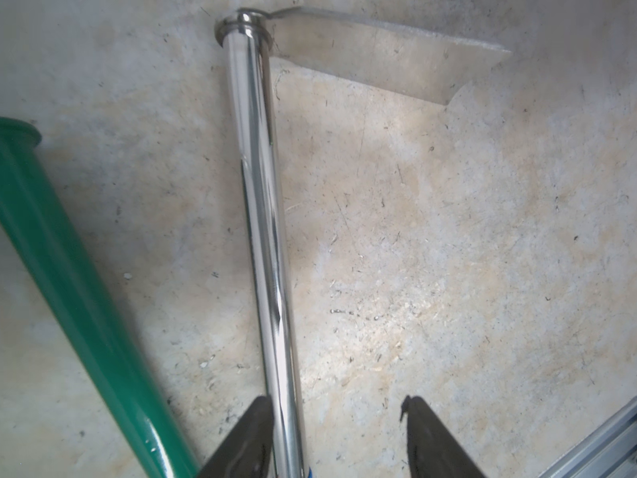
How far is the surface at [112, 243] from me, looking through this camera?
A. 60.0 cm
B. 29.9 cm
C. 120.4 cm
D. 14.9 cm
D. 14.9 cm
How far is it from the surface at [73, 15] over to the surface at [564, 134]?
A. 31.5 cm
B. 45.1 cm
A. 31.5 cm
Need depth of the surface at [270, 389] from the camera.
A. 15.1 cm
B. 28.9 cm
A. 15.1 cm
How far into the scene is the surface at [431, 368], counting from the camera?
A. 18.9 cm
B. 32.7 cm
A. 18.9 cm
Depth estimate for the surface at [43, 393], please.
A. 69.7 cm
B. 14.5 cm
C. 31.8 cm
B. 14.5 cm
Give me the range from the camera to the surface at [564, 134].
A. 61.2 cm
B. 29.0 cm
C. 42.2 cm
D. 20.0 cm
D. 20.0 cm
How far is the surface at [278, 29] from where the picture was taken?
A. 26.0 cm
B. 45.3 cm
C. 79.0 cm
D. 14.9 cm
D. 14.9 cm
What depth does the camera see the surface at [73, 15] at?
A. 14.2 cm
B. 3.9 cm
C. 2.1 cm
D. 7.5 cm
A. 14.2 cm
